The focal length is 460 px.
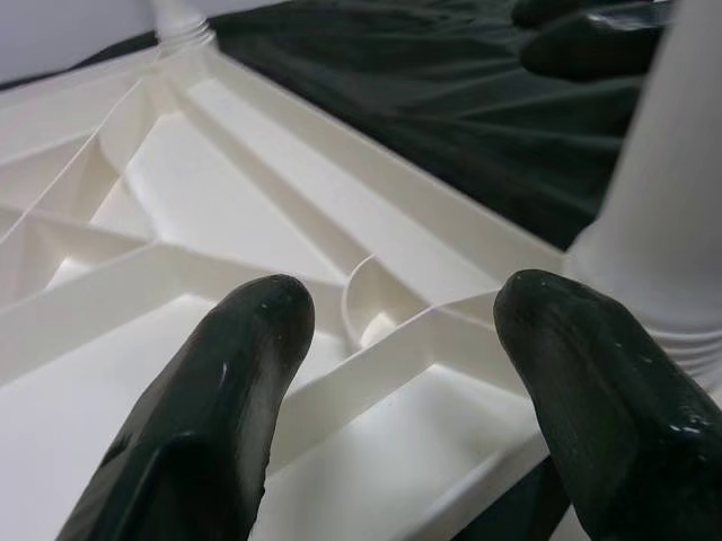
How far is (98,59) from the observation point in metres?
0.516

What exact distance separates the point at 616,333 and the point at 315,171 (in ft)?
0.744

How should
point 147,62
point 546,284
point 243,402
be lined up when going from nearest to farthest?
1. point 243,402
2. point 546,284
3. point 147,62

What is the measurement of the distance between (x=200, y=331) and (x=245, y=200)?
203 mm

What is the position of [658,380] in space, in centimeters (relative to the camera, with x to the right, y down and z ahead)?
(3.8, 1.5, 6.0)

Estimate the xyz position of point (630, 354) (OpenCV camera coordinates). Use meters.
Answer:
(0.037, 0.012, 0.063)

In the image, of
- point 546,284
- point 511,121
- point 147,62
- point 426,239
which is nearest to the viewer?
point 546,284

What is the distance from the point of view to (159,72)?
15.60 inches

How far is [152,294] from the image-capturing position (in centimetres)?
20.8

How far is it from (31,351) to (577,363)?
20.4 cm

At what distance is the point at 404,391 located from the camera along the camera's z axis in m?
0.167

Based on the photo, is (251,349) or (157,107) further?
(157,107)

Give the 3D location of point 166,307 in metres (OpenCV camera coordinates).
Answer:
(-0.091, 0.017, 0.209)

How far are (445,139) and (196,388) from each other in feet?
0.920

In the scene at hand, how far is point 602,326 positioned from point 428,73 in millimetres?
373

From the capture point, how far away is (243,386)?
0.063m

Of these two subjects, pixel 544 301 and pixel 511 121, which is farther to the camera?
pixel 511 121

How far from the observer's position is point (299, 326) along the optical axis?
3.73 inches

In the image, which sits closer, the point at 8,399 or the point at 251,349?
the point at 251,349

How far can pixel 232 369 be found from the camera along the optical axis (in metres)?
0.064

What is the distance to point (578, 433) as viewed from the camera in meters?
0.071

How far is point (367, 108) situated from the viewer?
349 mm

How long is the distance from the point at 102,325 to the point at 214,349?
162 mm
